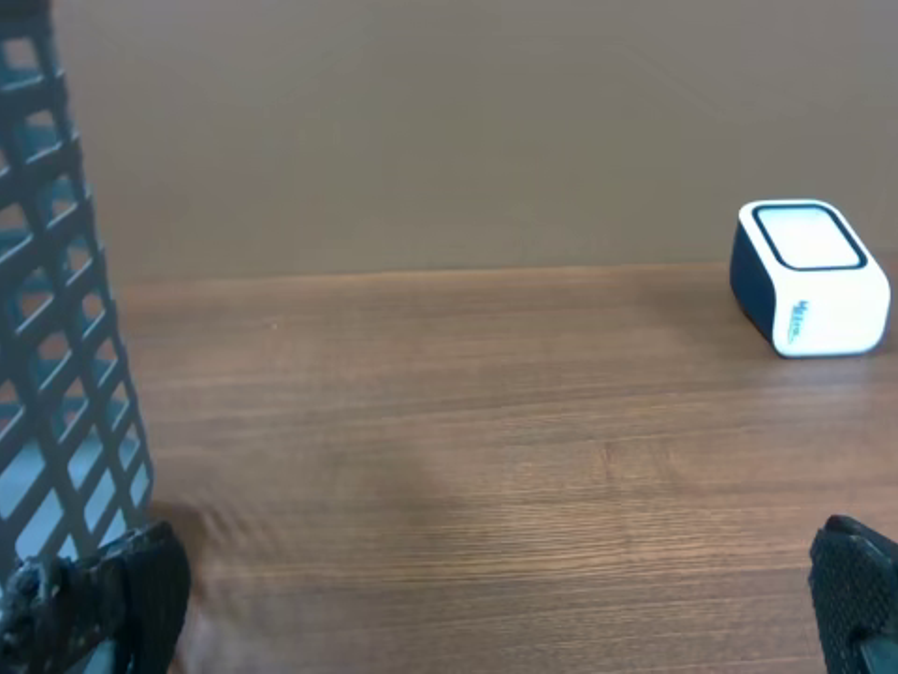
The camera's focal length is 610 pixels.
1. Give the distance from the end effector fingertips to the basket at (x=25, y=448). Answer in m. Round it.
0.20 m
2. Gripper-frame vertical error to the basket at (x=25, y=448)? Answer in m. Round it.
0.05 m down
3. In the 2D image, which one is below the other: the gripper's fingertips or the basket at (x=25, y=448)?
the gripper's fingertips
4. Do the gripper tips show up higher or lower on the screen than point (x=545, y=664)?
higher
